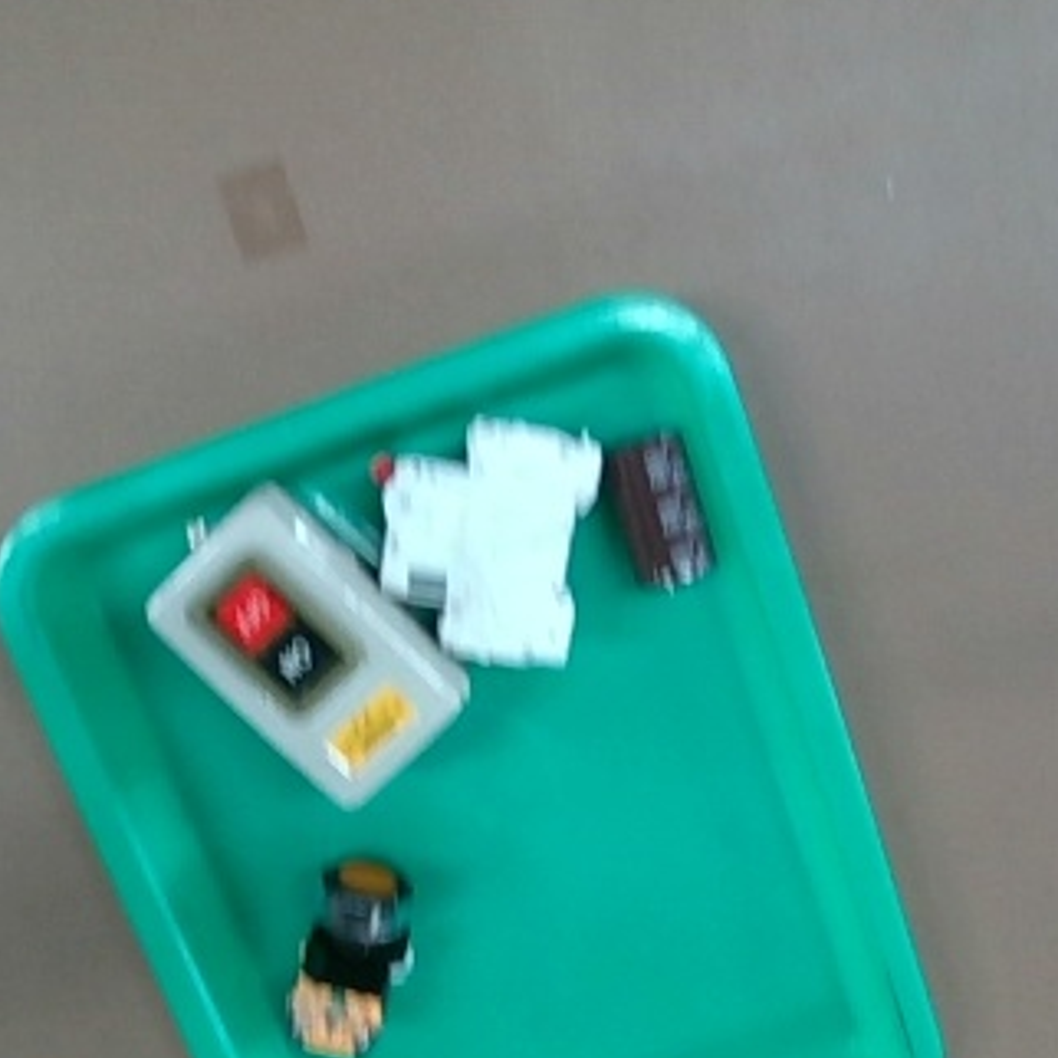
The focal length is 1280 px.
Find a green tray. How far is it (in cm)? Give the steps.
Pixel: (662, 928)
Opposite edges: (139, 936), (829, 689)
Size in the image = √((829 − 139)² + (936 − 689)²) = 733 px
Real size ≈ 26.2 cm
Distance from the camera = focal length × real size / size in the image = 1280 × 26.2 / 733 = 45.8 cm
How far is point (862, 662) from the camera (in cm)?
46.8
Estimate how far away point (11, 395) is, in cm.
44.3
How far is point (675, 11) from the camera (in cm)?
42.0
